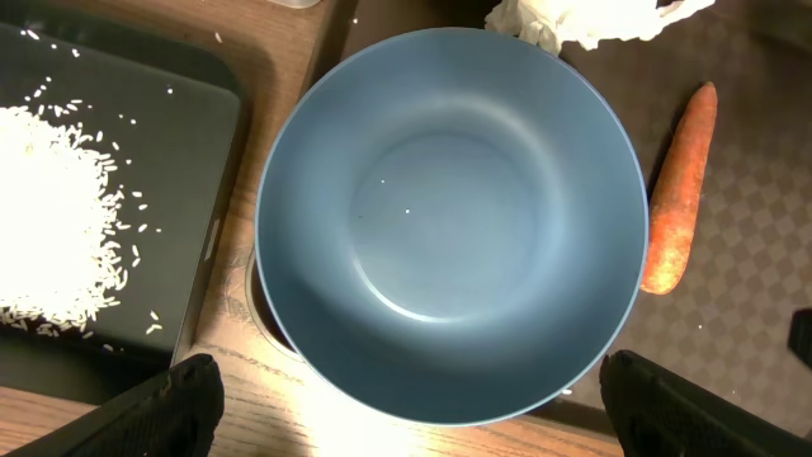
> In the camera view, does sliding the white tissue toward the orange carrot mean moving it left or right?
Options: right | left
right
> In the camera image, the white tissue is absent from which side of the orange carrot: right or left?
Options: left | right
right
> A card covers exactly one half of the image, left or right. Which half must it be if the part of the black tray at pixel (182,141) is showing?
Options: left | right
right
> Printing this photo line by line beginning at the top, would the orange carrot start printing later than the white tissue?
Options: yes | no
yes
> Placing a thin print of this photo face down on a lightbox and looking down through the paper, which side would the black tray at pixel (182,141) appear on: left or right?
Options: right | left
right
